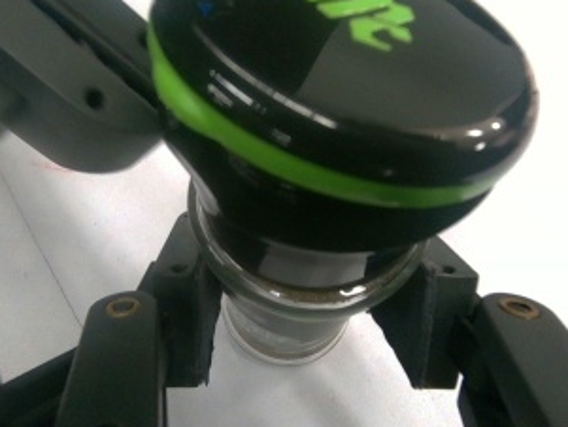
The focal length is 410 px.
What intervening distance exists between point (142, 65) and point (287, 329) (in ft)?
0.186

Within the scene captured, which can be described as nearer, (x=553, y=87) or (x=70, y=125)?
(x=70, y=125)

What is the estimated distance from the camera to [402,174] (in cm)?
4.1

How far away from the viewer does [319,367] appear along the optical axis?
0.131m

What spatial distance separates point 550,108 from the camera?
0.612 ft

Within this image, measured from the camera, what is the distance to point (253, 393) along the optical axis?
126 mm

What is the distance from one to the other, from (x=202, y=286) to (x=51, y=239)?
0.322ft

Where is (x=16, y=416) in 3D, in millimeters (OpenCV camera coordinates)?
(-38, 29, 56)

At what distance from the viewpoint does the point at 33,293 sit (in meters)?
0.135

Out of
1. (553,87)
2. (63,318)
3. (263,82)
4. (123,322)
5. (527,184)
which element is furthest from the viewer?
(553,87)

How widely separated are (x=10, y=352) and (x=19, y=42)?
107 mm

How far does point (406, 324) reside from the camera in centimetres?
8.4

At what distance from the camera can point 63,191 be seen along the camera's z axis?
15.4cm

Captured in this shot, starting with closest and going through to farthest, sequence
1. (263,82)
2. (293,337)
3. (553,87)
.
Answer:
(263,82) < (293,337) < (553,87)

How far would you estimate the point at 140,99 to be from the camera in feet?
0.237

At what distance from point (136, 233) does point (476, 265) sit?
0.123m

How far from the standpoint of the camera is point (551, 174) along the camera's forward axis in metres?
0.170

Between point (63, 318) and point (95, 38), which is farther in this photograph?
point (63, 318)

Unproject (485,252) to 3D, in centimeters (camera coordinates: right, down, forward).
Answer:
(7.3, 1.4, 15.3)

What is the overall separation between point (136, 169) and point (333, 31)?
0.431 feet

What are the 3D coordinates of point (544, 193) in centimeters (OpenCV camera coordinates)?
(10.1, -0.8, 16.6)

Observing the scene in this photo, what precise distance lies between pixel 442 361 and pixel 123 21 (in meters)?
0.087

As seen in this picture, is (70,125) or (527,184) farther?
(527,184)
